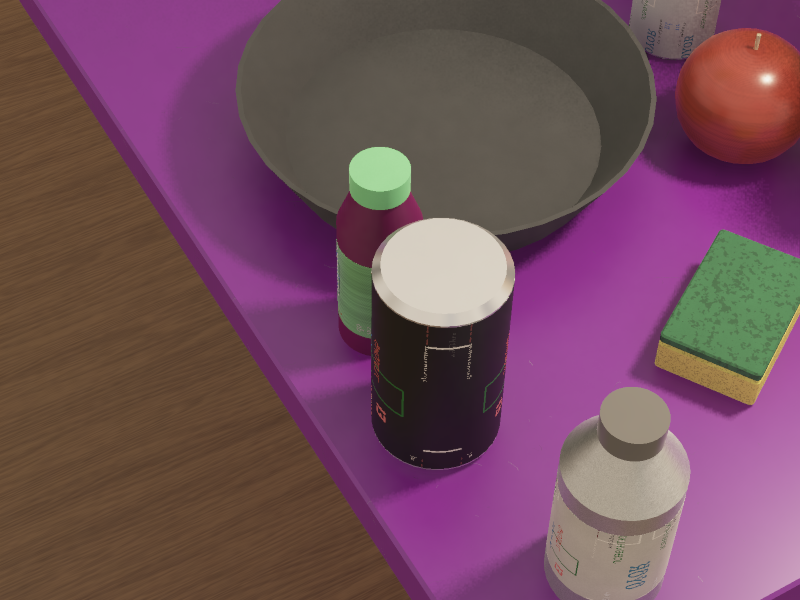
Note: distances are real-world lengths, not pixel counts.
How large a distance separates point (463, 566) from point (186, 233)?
0.27 meters

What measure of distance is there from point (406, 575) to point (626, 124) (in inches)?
12.06

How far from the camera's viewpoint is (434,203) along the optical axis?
3.121ft

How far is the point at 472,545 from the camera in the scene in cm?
81.2

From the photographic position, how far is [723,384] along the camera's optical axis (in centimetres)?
86.4

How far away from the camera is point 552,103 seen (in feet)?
3.30

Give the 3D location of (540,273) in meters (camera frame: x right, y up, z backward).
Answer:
(0.078, 0.015, -0.924)

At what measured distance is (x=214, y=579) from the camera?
162.2 cm

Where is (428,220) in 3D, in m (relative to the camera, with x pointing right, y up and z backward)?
(0.013, 0.037, -0.783)

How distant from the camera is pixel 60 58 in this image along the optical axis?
1.06m

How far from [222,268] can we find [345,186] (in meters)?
0.09

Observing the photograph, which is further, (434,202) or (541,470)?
(434,202)

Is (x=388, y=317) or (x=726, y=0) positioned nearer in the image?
(x=388, y=317)

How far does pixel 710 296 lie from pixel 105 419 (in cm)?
99.0

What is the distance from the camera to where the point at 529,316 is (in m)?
0.90

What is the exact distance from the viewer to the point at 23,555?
64.40 inches
